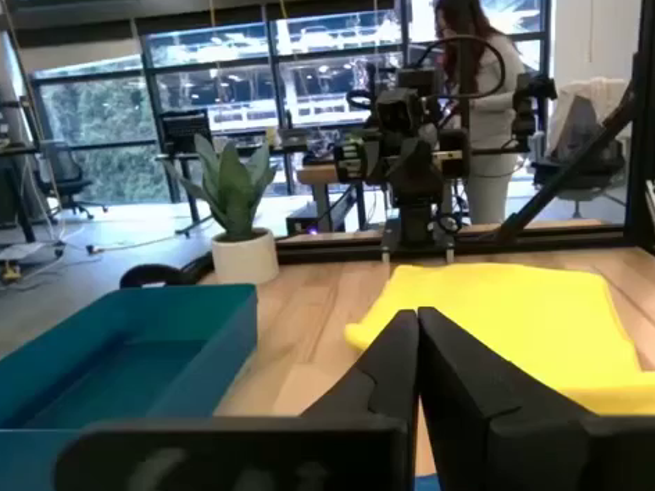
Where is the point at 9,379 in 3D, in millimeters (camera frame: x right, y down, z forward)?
(-285, 121, 429)

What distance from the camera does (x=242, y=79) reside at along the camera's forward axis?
4219 mm

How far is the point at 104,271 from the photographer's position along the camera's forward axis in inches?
141.36

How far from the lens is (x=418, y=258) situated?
748 mm

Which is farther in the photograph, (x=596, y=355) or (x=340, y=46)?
(x=340, y=46)

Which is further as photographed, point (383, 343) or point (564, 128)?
point (564, 128)

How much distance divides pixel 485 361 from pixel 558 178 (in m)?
0.777

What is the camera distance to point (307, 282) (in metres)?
0.711

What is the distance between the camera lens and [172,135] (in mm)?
4303

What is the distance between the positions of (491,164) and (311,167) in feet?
2.757

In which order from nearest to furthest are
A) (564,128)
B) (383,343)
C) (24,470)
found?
(383,343) < (24,470) < (564,128)

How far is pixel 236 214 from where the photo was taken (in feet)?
2.322

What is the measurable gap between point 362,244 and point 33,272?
12.391 feet

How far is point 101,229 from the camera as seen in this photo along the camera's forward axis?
176.32 inches

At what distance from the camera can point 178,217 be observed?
15.050 ft

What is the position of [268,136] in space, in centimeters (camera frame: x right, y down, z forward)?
(-51.9, -98.3, 413.8)

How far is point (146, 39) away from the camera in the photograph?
168.27 inches

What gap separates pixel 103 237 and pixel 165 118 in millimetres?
1219

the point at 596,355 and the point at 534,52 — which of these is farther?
the point at 534,52

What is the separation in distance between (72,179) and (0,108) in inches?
40.52

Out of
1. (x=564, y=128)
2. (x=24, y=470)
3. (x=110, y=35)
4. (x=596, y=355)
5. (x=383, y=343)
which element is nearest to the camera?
(x=383, y=343)

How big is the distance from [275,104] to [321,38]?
2.351ft

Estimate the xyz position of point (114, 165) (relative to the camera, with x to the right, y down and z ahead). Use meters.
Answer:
(-2.081, -0.785, 4.641)
